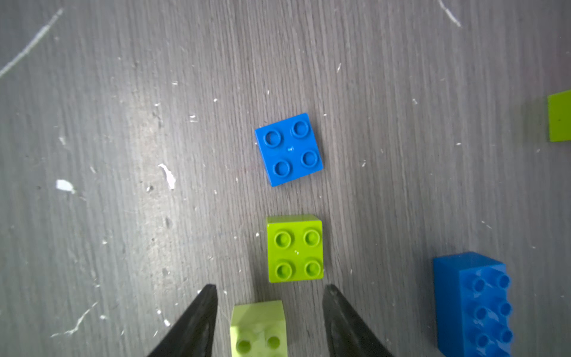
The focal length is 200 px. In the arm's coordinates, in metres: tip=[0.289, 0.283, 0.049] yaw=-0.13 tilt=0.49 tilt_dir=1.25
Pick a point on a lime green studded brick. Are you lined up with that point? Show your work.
Lime green studded brick: at (294, 248)
Going straight down, the gripper lands at: (274, 279)
Gap right in the picture ~ 0.011 m
Gap up in the picture ~ 0.016 m
Picture right, in the arm's axes = (cos(yaw), sin(yaw)) = (cos(-0.13), sin(-0.13)) = (0.992, -0.130)
Picture up, in the arm's axes = (-sin(yaw), cos(yaw)) = (0.130, 0.992)
Move = gap right * picture right + gap up * picture up = 0.011 * (0.992, -0.130) + 0.016 * (0.130, 0.992) = (0.013, 0.014) m
Target = tip + move = (0.289, 0.283) + (0.013, 0.014) = (0.302, 0.297) m
Length of the move = sqrt(0.013**2 + 0.014**2) = 0.019 m
Lined up (within 0.02 m)? 0.019 < 0.02, so yes
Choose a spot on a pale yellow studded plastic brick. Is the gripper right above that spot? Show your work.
Pale yellow studded plastic brick: at (258, 328)
Going straight down, the gripper lands at: (274, 279)
Gap right in the picture ~ -0.009 m
Gap up in the picture ~ -0.025 m
Picture right, in the arm's axes = (cos(yaw), sin(yaw)) = (cos(-0.13), sin(-0.13)) = (0.992, -0.130)
Picture up, in the arm's axes = (-sin(yaw), cos(yaw)) = (0.130, 0.992)
Move = gap right * picture right + gap up * picture up = -0.009 * (0.992, -0.130) + (-0.025) * (0.130, 0.992) = (-0.012, -0.024) m
Target = tip + move = (0.289, 0.283) + (-0.012, -0.024) = (0.277, 0.259) m
Length of the move = sqrt((-0.012)**2 + (-0.024)**2) = 0.027 m
Lined up (within 0.02 m)? 0.027 >= 0.02, so no
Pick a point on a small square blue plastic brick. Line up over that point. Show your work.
Small square blue plastic brick: at (288, 150)
Going straight down, the gripper lands at: (274, 279)
Gap right in the picture ~ 0.007 m
Gap up in the picture ~ 0.067 m
Picture right, in the arm's axes = (cos(yaw), sin(yaw)) = (cos(-0.13), sin(-0.13)) = (0.992, -0.130)
Picture up, in the arm's axes = (-sin(yaw), cos(yaw)) = (0.130, 0.992)
Move = gap right * picture right + gap up * picture up = 0.007 * (0.992, -0.130) + 0.067 * (0.130, 0.992) = (0.016, 0.066) m
Target = tip + move = (0.289, 0.283) + (0.016, 0.066) = (0.305, 0.349) m
Length of the move = sqrt(0.016**2 + 0.066**2) = 0.068 m
Lined up before moving (within 0.02 m)? 0.068 >= 0.02, so no
